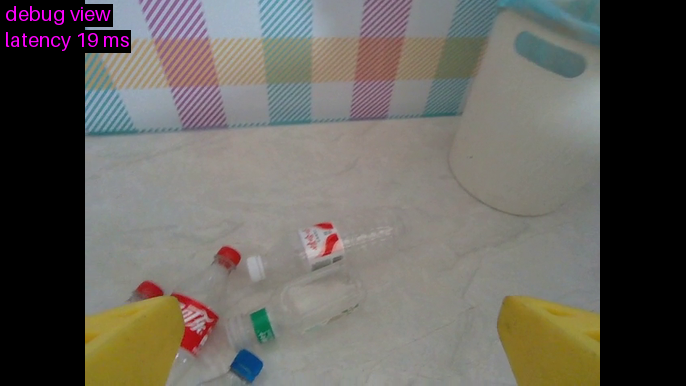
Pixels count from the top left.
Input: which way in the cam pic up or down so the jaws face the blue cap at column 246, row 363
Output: down
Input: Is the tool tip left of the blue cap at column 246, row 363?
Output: No
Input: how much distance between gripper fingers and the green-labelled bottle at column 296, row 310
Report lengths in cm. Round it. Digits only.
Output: 28
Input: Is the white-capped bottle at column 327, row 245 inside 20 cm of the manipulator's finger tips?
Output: No
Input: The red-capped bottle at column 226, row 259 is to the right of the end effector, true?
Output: No
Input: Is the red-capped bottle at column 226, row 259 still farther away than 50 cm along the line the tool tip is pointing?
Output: No
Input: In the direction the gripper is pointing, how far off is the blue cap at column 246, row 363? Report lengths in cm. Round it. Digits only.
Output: 15
